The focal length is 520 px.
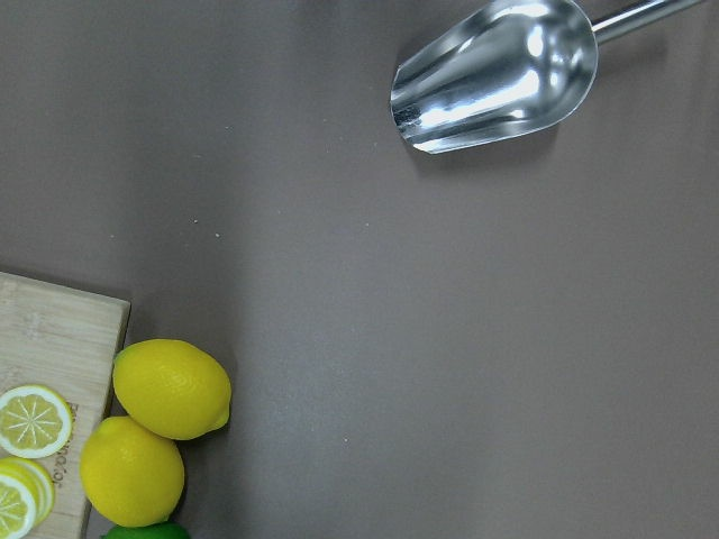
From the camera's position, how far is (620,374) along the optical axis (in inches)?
17.66

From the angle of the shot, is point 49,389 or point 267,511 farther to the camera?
point 267,511

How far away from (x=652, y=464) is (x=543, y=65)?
356 mm

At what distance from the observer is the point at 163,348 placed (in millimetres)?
377

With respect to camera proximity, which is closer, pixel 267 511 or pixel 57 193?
pixel 57 193

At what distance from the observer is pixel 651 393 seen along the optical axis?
45.3 cm

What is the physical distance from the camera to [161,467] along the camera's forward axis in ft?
1.25

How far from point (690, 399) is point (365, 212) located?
13.02 inches

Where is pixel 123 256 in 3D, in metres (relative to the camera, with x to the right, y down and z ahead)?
(-0.186, -0.009, 0.406)

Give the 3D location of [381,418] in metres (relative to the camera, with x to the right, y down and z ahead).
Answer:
(0.017, 0.127, 0.437)

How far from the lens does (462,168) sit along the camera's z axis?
0.42 meters

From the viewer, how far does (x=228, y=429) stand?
42.8 cm

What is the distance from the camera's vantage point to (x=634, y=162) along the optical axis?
0.43m

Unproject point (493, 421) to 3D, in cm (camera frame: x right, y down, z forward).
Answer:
(11.4, 13.2, 44.5)

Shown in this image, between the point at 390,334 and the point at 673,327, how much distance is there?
0.25m

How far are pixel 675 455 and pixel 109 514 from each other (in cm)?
47.1

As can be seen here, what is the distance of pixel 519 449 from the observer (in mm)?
449

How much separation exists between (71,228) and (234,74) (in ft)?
0.57

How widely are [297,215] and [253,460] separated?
20.8 centimetres

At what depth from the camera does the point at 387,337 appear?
1.407 feet
